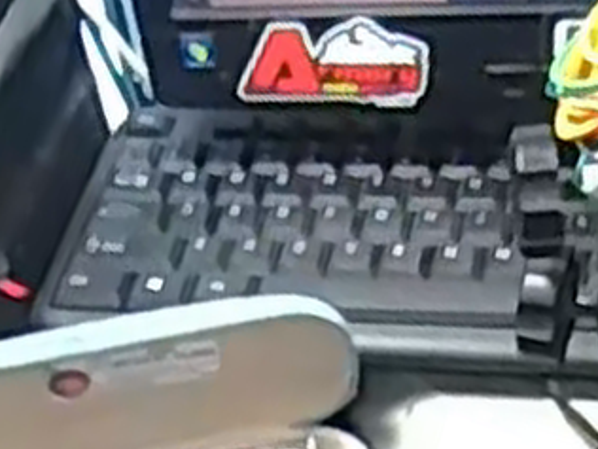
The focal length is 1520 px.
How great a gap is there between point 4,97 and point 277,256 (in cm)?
11.3

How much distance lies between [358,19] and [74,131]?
0.14m

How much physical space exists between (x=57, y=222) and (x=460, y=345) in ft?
0.55

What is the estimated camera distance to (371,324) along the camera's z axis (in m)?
0.54

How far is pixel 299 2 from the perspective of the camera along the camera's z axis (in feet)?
1.79

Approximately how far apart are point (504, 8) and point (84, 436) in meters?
0.21

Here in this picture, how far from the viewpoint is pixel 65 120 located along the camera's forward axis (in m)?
0.61

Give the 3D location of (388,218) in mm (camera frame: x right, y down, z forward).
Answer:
(34, -2, 572)

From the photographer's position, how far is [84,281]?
571 millimetres

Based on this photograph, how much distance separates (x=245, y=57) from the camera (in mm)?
564

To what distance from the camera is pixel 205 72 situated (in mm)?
572

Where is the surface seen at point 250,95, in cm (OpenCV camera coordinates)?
(-1.8, -4.8, 57.3)

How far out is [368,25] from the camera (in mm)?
547

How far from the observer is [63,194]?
59.9cm

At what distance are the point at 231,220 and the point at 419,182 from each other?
74mm

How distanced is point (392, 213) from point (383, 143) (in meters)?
0.05

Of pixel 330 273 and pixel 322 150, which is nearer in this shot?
pixel 330 273

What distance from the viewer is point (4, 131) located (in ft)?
1.82

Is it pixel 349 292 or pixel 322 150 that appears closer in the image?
pixel 349 292

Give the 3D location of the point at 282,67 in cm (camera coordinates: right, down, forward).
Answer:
(-0.6, -5.8, 56.1)
